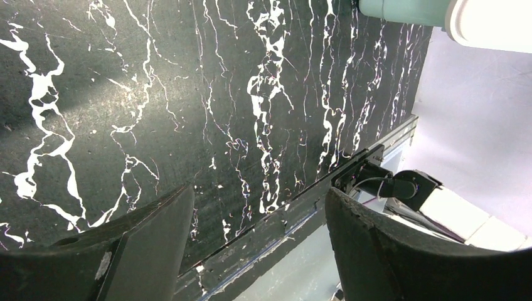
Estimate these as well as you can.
[request] For alignment with the teal bin at (429,17), is a left correction of the hand required? Write 1 for yes and 0 for no.
[reply] 0
[request] Report the distance the teal bin at (429,17) lies ahead of the fingertips along the gripper's heading. [centimeters]
[reply] 23.8 centimetres
